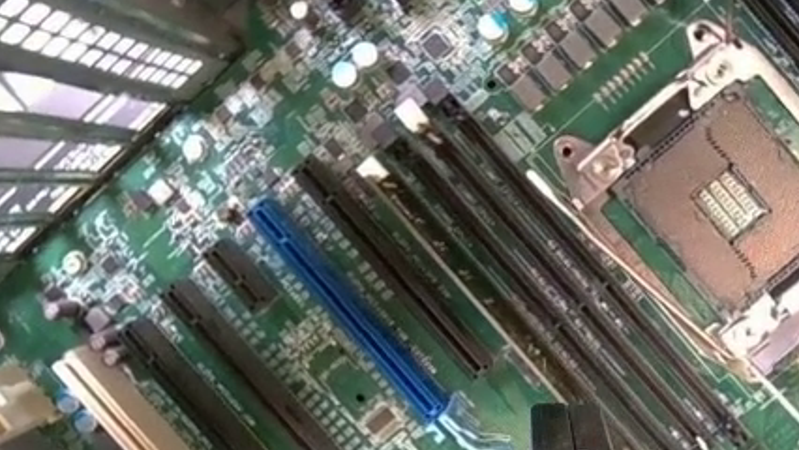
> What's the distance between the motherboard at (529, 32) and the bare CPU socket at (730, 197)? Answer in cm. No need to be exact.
8cm
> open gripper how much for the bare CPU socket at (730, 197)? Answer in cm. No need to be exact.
6cm
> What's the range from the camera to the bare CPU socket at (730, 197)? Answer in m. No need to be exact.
0.24m
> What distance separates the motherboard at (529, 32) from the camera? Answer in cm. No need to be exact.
24cm
